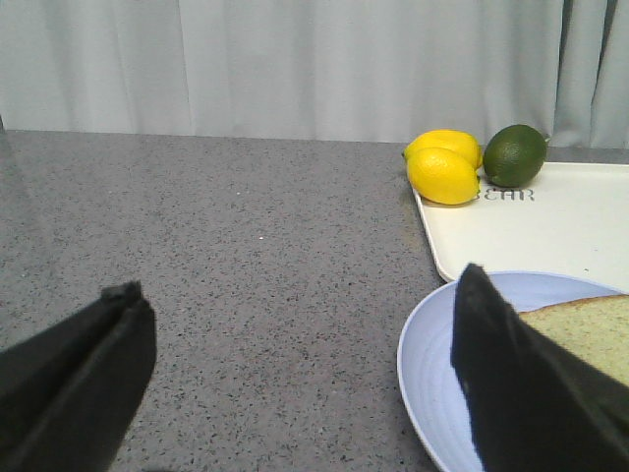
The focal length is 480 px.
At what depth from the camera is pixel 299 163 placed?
64.6 cm

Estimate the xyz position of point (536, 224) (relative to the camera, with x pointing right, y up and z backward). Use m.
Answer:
(0.232, -0.011, -0.511)

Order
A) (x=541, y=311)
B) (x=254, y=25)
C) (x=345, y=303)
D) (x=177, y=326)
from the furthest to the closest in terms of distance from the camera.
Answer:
(x=254, y=25) → (x=345, y=303) → (x=177, y=326) → (x=541, y=311)

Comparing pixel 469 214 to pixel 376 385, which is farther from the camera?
pixel 469 214

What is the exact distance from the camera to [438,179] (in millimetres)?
513

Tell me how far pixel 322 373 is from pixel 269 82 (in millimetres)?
459

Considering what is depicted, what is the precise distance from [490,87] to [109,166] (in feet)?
1.720

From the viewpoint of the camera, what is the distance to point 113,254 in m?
0.456

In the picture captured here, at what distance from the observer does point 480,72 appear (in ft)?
2.166

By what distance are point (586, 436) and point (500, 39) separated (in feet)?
2.160

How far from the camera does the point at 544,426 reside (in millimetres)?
75

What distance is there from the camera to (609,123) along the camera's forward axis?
688 mm

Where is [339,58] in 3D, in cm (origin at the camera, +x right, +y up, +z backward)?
(3.3, 21.3, -66.1)

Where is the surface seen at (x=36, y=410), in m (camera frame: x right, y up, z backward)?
(-0.038, -0.027, -0.067)

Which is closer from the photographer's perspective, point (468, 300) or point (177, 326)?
point (468, 300)

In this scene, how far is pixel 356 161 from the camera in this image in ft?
2.147

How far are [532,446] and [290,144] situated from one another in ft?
2.121

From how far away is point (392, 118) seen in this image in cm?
70.1

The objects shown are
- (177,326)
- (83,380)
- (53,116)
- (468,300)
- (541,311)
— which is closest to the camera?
(83,380)

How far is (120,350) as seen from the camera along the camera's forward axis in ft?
0.279

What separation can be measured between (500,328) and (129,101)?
2.329ft

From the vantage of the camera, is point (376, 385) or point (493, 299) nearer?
point (493, 299)

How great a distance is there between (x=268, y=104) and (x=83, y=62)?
0.264m
